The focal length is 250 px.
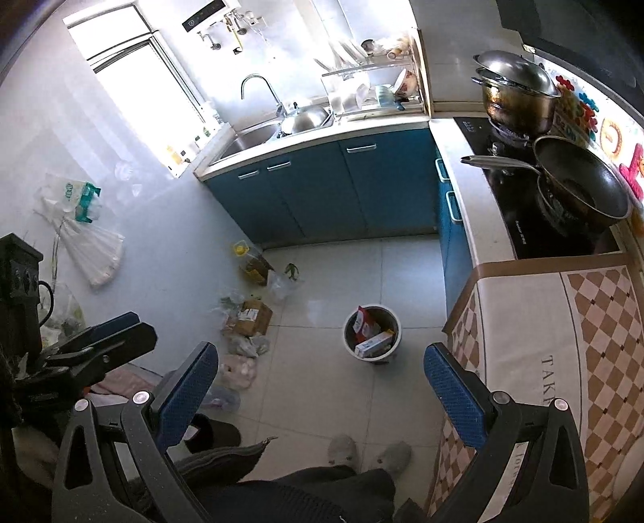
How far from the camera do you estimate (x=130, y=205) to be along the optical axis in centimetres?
85.3

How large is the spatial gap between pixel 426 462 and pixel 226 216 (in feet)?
5.555

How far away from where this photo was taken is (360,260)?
1.458m

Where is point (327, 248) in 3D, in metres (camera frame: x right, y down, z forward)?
(0.033, -0.092, 1.598)

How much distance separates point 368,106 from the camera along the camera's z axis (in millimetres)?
946

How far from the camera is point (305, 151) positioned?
105.6 cm

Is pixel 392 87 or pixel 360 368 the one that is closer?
pixel 392 87

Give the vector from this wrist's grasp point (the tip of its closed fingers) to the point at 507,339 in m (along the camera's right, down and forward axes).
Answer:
(0.349, 0.110, 0.232)

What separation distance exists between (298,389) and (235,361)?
39.4 centimetres

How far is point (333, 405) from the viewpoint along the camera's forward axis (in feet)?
3.391

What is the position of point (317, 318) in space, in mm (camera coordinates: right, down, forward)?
(-26, 303, 1337)

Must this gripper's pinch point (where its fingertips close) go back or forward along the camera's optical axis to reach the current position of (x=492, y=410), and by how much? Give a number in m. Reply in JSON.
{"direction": "back", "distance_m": 0.065}

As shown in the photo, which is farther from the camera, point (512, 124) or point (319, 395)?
point (319, 395)

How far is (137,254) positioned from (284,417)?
1.041 m

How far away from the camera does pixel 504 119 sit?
54.5cm

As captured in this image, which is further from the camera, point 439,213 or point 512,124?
point 439,213

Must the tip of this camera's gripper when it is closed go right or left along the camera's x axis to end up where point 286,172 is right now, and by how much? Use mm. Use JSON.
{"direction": "left", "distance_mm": 179}

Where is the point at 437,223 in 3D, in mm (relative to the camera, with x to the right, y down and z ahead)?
(655, -221, 1304)

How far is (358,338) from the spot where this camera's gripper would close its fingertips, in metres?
0.981

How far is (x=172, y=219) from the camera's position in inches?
42.39

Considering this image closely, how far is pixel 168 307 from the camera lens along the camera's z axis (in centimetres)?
100.7

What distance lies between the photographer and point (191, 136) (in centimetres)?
124.0

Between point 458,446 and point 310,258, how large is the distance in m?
1.338

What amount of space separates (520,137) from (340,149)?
29.46 inches

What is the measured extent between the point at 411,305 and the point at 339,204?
0.644 metres
